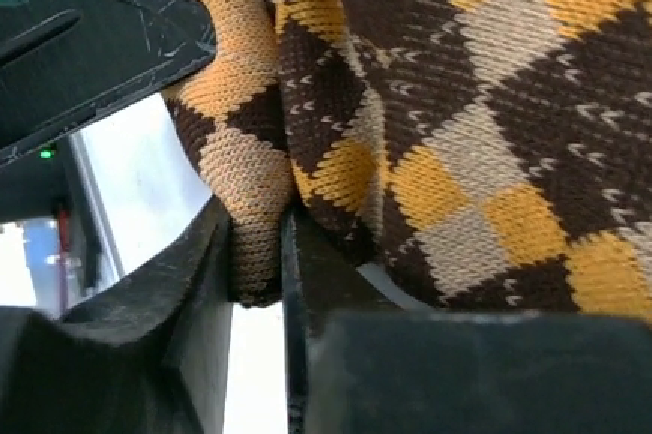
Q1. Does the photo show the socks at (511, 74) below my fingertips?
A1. no

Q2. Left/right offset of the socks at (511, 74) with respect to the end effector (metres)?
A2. right: 0.04

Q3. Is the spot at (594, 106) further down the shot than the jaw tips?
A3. no

